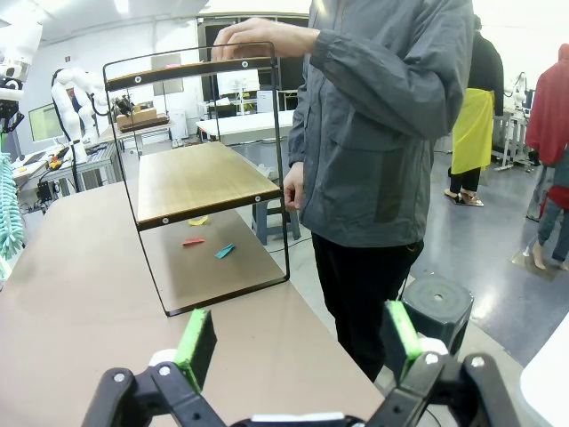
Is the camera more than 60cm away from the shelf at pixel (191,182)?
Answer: No.
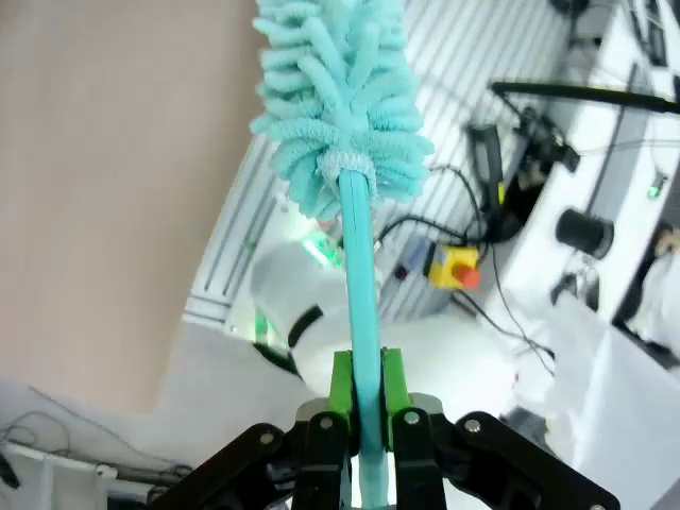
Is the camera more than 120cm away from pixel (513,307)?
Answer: No.
